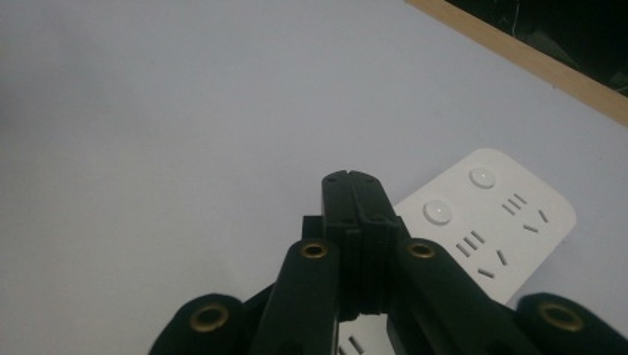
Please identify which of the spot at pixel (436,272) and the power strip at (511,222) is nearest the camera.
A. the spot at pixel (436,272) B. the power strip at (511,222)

A. the spot at pixel (436,272)

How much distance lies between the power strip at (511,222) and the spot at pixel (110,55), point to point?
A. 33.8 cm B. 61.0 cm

A. 33.8 cm

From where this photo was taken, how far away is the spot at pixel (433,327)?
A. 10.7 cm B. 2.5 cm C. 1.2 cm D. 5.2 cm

D. 5.2 cm

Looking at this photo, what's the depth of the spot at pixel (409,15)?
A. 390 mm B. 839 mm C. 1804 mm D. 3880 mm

A. 390 mm

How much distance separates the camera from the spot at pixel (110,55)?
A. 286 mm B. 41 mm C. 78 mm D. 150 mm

A. 286 mm

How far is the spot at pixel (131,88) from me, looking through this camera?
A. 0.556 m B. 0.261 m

B. 0.261 m

